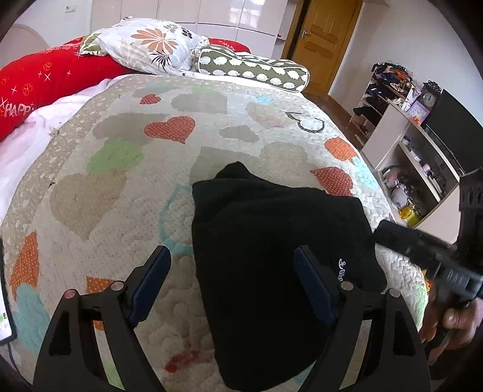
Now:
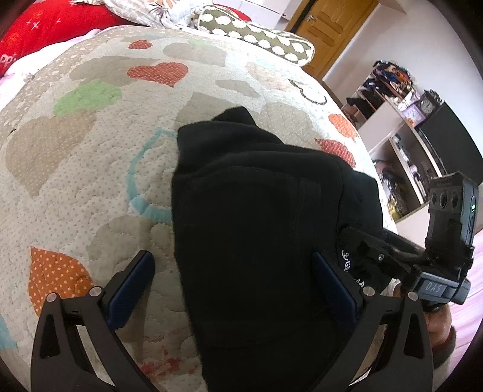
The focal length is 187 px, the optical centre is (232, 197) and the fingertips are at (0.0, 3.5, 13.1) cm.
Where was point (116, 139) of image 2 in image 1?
[146, 196]
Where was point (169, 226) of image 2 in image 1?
[192, 257]
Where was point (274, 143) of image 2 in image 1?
[267, 190]
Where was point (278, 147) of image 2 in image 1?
[270, 194]
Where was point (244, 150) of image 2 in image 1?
[243, 199]
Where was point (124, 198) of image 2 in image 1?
[158, 240]
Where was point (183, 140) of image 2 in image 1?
[196, 196]
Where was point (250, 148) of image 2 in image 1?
[248, 197]
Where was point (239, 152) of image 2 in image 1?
[240, 201]
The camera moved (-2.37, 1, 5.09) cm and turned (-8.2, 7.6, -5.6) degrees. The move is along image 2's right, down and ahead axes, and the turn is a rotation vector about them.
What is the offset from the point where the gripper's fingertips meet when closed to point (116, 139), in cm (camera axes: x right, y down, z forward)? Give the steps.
In image 1: (146, 196)
Lens distortion: too large to triangulate
Estimated depth ≈ 13.5 cm
Right of the camera ≈ -10.2 cm
Down from the camera ≈ -5.1 cm
From the fingertips = (right, down, depth) - fingertips = (-10.2, -5.1, 13.5) - (0.0, 3.5, 13.1) = (-10.2, -8.6, 0.4) cm
If I closed now, would that point be between the fingertips? no
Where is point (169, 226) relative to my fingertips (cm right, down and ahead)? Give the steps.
In image 1: (192, 257)
Lens distortion: small
Without the rotation = (192, 257) rotated by (8.2, -7.6, 5.6) degrees = (162, 225)
Parallax in x = 162 - 169 = -7 px, too small to triangulate
Estimated depth ≈ 12.0 cm
Right of the camera ≈ -4.2 cm
Down from the camera ≈ 2.0 cm
From the fingertips = (right, down, depth) - fingertips = (-4.2, 2.0, 12.0) - (0.0, 3.5, 13.1) = (-4.2, -1.5, -1.1) cm
If I closed now, would that point be between the fingertips? maybe
